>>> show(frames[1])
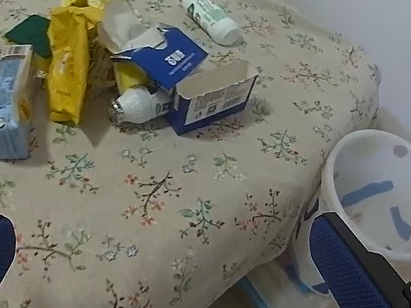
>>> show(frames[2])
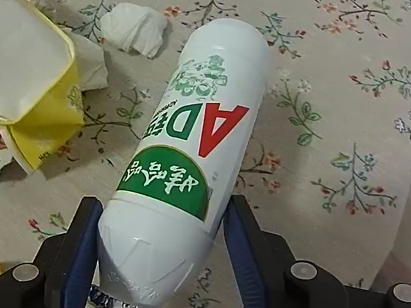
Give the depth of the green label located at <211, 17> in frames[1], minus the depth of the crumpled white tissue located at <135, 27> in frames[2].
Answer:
25.3 centimeters
